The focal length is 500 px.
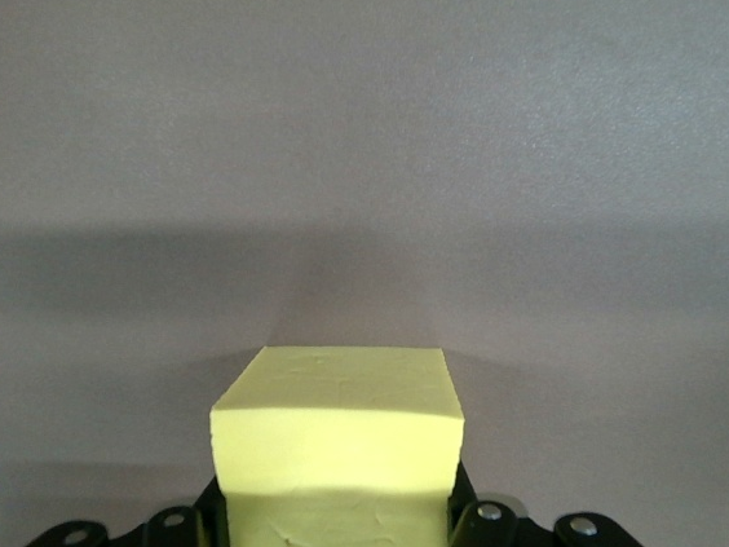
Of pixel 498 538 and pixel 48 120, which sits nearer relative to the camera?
pixel 498 538

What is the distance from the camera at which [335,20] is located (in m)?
0.159

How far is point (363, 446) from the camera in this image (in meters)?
0.117

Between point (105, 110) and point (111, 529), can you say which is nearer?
point (105, 110)

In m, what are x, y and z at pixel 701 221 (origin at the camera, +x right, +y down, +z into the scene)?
(0.114, -0.017, 0.165)

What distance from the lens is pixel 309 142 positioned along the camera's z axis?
0.542 ft

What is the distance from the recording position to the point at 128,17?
0.529ft

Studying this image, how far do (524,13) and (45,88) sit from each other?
0.512ft

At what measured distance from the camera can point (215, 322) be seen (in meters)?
0.175

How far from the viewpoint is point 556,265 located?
169 mm

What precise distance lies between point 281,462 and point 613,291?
0.405 feet

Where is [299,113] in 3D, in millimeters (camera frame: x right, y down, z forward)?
(-21, -52, 164)

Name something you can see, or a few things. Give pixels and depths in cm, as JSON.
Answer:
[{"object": "yellow block", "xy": [336, 418], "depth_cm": 11.7}]

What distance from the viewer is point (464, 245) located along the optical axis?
0.169 meters

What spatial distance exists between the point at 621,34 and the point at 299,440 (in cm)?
15.6

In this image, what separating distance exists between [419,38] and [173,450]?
0.545 ft

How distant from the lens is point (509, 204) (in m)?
0.166

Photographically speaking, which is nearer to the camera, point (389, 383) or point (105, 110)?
point (389, 383)
